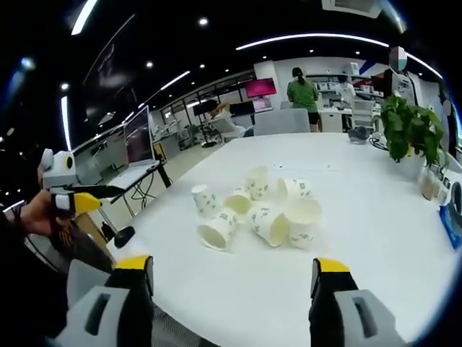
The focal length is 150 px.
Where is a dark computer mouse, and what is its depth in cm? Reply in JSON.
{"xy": [124, 235], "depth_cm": 42.2}
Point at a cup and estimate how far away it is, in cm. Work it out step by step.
Pixel: (215, 233)
Edge pixels: (212, 218), (229, 241)
Size in pixels = √((229 − 212)² + (241 − 218)²) = 29 px
Physical size ≈ 6.2 cm
Distance = focal length × physical size / size in pixels = 150 × 6.2 / 29 = 32.1 cm
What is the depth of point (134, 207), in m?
2.275
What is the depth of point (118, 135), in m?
4.176
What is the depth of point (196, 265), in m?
0.294
